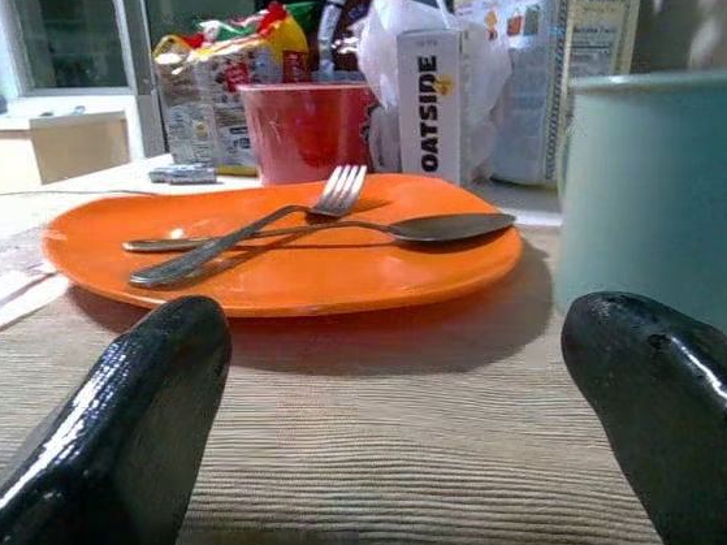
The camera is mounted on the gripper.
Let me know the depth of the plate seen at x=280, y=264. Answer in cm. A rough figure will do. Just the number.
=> 24
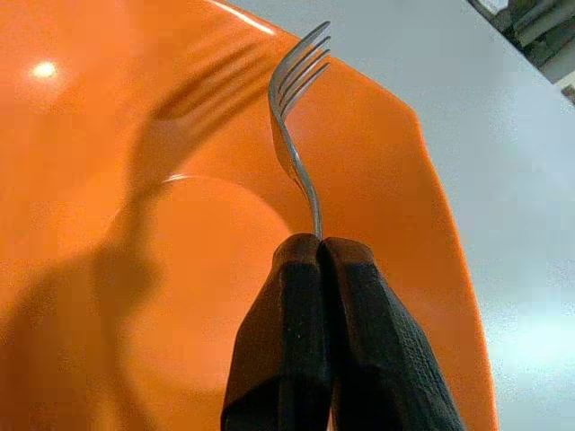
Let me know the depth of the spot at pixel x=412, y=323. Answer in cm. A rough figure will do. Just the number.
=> 7
